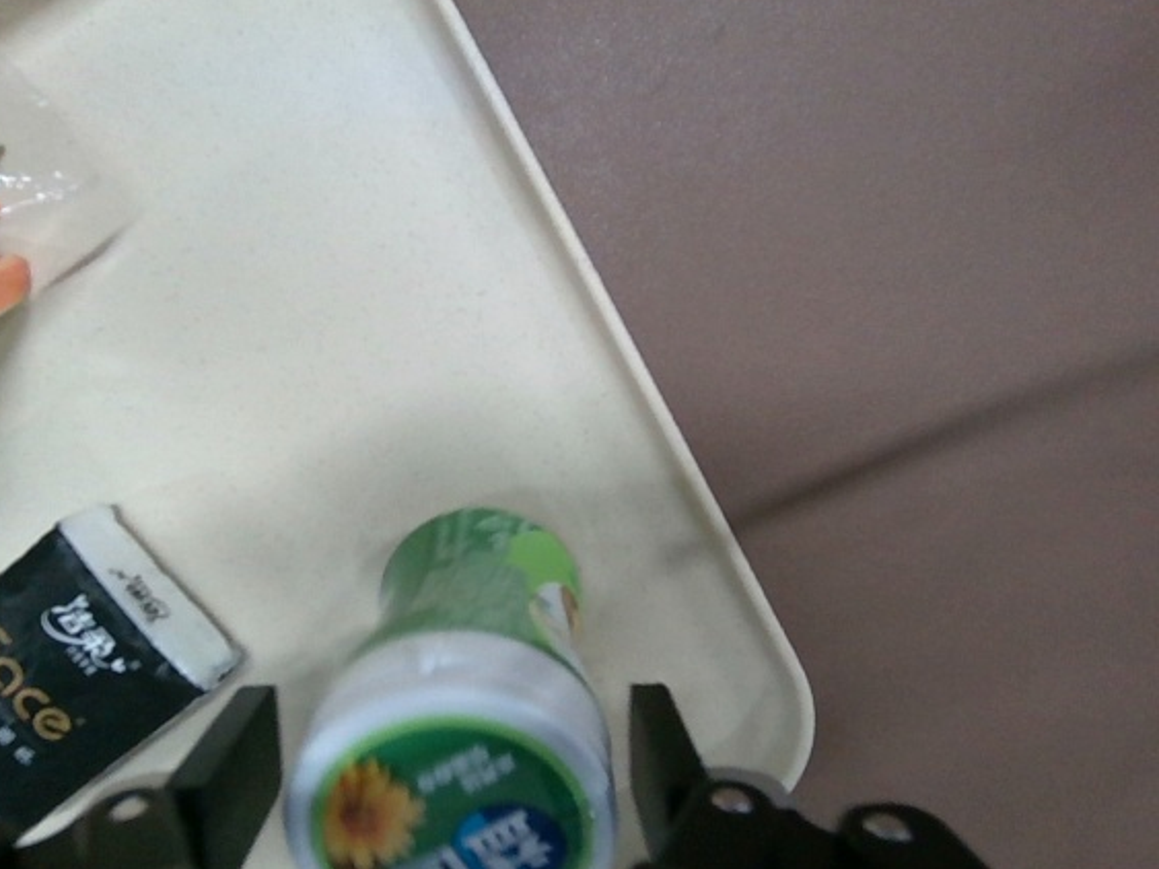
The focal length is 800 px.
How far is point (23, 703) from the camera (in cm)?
19.1
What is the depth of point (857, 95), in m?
0.186
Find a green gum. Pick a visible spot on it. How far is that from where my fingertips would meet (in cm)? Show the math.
Where the fingertips would meet: pixel (459, 708), depth ≈ 15.5 cm
Green gum: pixel (458, 732), depth ≈ 12.1 cm
Forward = object depth - fingertip depth = 12.1 - 15.5 = -3.4 cm
Right of the fingertips ≈ 0.2 cm
Down from the fingertips ≈ -0.8 cm
Distance = √(forward² + right² + down²) = √((-3.4)² + 0.2² + (-0.8)²) = 3.5 cm
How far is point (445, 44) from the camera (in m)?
0.187
